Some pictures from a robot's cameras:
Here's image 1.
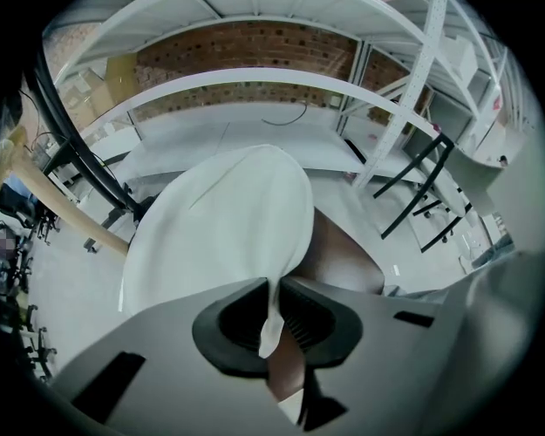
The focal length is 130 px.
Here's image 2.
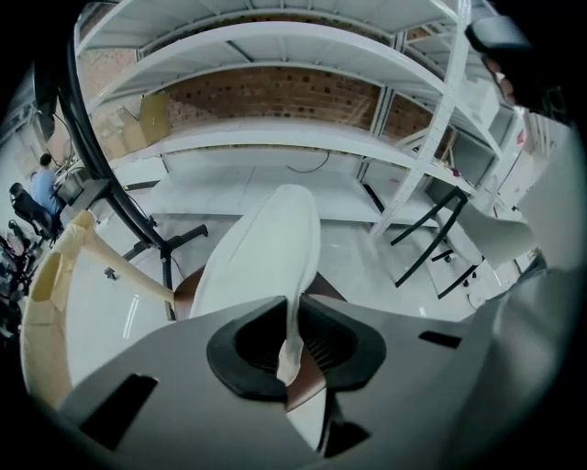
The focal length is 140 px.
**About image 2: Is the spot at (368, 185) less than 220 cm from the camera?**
yep

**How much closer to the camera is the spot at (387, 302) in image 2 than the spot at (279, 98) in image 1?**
18.0 cm

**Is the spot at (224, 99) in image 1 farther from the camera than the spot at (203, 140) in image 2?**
yep

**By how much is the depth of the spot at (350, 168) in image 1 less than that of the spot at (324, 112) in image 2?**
12.3 cm

